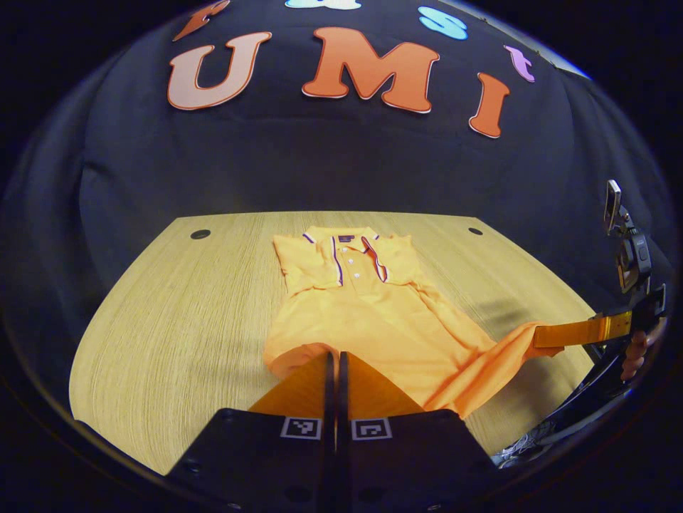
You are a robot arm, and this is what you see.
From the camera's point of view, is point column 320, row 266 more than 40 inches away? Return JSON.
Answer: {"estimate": false}
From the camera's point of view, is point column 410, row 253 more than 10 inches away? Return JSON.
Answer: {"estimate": true}
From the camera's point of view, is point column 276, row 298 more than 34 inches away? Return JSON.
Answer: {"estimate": false}
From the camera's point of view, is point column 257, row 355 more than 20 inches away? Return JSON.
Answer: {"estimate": false}
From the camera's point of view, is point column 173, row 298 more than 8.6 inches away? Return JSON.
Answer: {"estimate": true}
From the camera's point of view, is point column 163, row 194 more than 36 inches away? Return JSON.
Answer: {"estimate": false}
